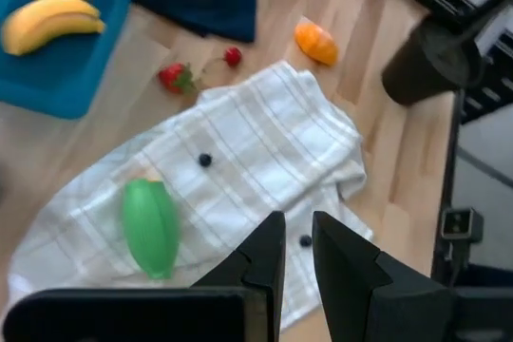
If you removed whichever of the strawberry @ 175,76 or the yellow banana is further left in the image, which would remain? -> the strawberry
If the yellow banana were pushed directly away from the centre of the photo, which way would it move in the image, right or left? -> left
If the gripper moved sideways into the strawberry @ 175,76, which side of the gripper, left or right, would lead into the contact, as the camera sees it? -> left
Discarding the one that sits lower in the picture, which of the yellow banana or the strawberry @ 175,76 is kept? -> the yellow banana
